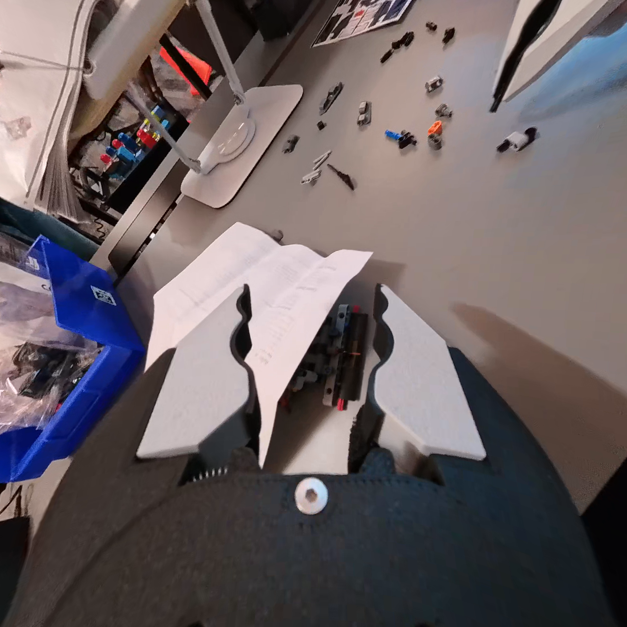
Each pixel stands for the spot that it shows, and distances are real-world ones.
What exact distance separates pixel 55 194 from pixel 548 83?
490mm

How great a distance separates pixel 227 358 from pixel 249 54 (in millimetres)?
711

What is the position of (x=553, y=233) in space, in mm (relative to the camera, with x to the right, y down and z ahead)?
(167, -56, 183)

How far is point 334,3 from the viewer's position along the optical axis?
1.436 ft

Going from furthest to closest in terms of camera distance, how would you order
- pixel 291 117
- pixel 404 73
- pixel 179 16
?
pixel 179 16, pixel 291 117, pixel 404 73

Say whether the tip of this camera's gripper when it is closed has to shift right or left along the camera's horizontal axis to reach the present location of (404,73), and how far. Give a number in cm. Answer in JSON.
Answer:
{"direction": "right", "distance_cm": 10.5}

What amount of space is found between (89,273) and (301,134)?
410mm

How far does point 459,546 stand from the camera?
4.3cm

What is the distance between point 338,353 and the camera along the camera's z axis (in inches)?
8.41

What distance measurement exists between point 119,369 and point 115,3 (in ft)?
1.245

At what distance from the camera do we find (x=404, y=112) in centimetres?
28.5

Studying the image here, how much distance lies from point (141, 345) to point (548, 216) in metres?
0.451

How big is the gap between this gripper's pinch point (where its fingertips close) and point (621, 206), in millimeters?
207

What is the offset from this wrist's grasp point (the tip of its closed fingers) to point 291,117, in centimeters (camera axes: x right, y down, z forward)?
(-3.2, -27.2, 23.4)

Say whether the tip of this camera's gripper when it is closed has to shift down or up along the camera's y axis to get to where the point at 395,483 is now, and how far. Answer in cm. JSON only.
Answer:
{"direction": "down", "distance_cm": 4.8}

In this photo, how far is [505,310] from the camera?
0.594 ft

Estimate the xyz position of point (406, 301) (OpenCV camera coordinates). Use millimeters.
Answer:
(76, -10, 216)

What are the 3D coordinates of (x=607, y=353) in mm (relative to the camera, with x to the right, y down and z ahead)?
(168, 23, 150)

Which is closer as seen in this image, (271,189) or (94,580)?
(94,580)

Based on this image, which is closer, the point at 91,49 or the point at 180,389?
the point at 180,389

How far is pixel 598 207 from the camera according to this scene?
0.576ft

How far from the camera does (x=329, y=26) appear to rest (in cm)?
42.2

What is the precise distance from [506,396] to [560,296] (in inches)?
2.88

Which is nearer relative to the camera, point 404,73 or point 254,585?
point 254,585

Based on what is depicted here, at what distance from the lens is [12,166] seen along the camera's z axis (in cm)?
26.7

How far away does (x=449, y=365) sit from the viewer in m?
0.083

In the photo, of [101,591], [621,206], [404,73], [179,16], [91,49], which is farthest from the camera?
[179,16]
